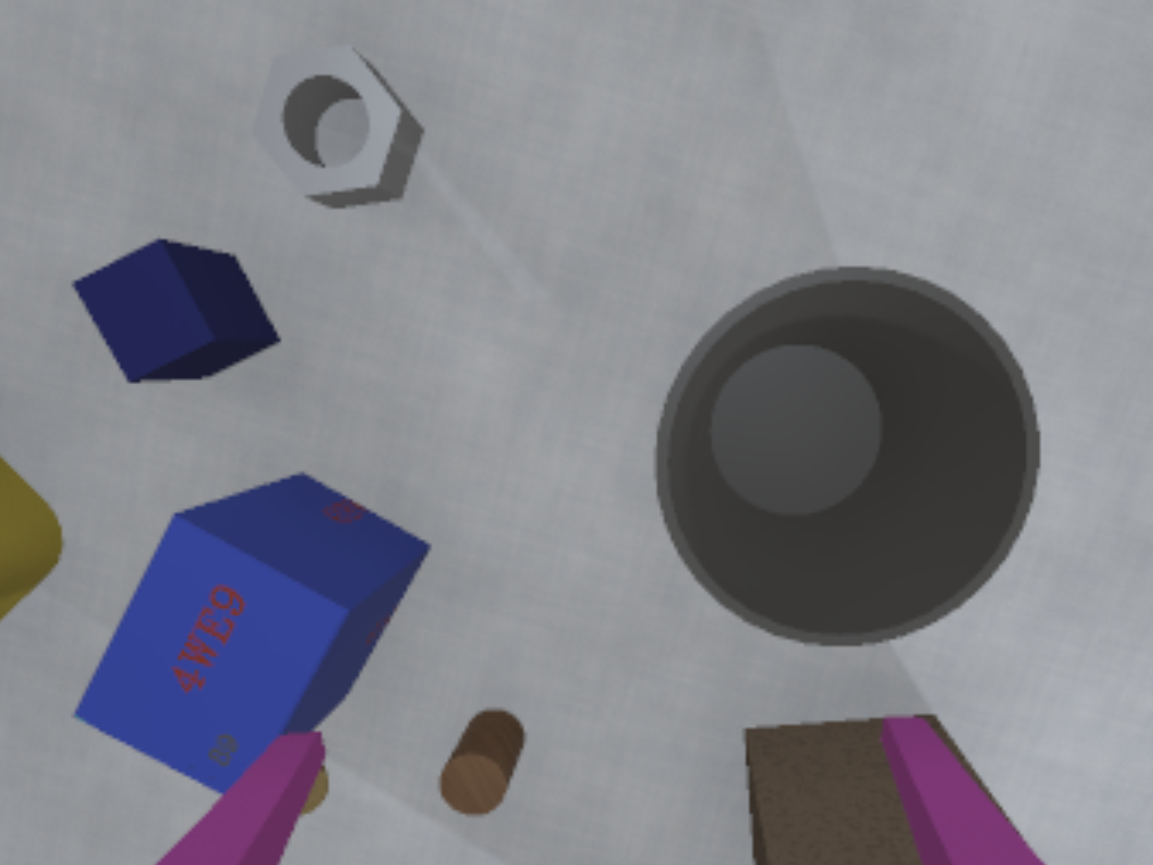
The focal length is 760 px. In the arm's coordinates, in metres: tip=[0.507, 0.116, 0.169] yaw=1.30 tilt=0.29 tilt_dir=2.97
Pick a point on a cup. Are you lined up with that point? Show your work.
Cup: at (846, 456)
Going straight down, the gripper lands at: (637, 560)
Error right in the picture: about 0.070 m
Error up in the picture: about 0.035 m
Picture right, in the arm's axes = (cos(yaw), sin(yaw)) = (cos(1.30), sin(1.30)) = (0.267, 0.964)
Picture up, in the arm's axes = (-sin(yaw), cos(yaw)) = (-0.964, 0.267)
Move = error right * picture right + error up * picture up = 0.070 * (0.267, 0.964) + 0.035 * (-0.964, 0.267) = (-0.015, 0.077) m
New position = tip + move = (0.507, 0.116) + (-0.015, 0.077) = (0.492, 0.193) m
Length of the move = sqrt((-0.015)^2 + 0.077^2) = 0.078 m
Lined up (within 0.02 m)? 0.078 >= 0.02, so no
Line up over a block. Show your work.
Block: at (176, 312)
Going straight down, the gripper lands at: (637, 560)
Error right in the picture: about -0.125 m
Error up in the picture: about 0.084 m
Picture right, in the arm's axes = (cos(yaw), sin(yaw)) = (cos(1.30), sin(1.30)) = (0.267, 0.964)
Picture up, in the arm's axes = (-sin(yaw), cos(yaw)) = (-0.964, 0.267)
Move = error right * picture right + error up * picture up = -0.125 * (0.267, 0.964) + 0.084 * (-0.964, 0.267) = (-0.114, -0.098) m
New position = tip + move = (0.507, 0.116) + (-0.114, -0.098) = (0.393, 0.018) m
Length of the move = sqrt((-0.114)^2 + (-0.098)^2) = 0.150 m
Lined up before moving (within 0.02 m)? 0.150 >= 0.02, so no
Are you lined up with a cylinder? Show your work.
Cylinder: at (484, 764)
Going straight down, the gripper lands at: (637, 560)
Error right in the picture: about -0.049 m
Error up in the picture: about -0.057 m
Picture right, in the arm's axes = (cos(yaw), sin(yaw)) = (cos(1.30), sin(1.30)) = (0.267, 0.964)
Picture up, in the arm's axes = (-sin(yaw), cos(yaw)) = (-0.964, 0.267)
Move = error right * picture right + error up * picture up = -0.049 * (0.267, 0.964) + (-0.057) * (-0.964, 0.267) = (0.042, -0.062) m
New position = tip + move = (0.507, 0.116) + (0.042, -0.062) = (0.549, 0.054) m
Length of the move = sqrt(0.042^2 + (-0.062)^2) = 0.075 m
Lined up (within 0.02 m)? 0.075 >= 0.02, so no
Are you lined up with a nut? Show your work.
Nut: at (302, 111)
Going straight down, the gripper lands at: (637, 560)
Error right in the picture: about -0.096 m
Error up in the picture: about 0.144 m
Picture right, in the arm's axes = (cos(yaw), sin(yaw)) = (cos(1.30), sin(1.30)) = (0.267, 0.964)
Picture up, in the arm's axes = (-sin(yaw), cos(yaw)) = (-0.964, 0.267)
Move = error right * picture right + error up * picture up = -0.096 * (0.267, 0.964) + 0.144 * (-0.964, 0.267) = (-0.164, -0.054) m
New position = tip + move = (0.507, 0.116) + (-0.164, -0.054) = (0.343, 0.062) m
Length of the move = sqrt((-0.164)^2 + (-0.054)^2) = 0.173 m
Lined up (within 0.02 m)? 0.173 >= 0.02, so no
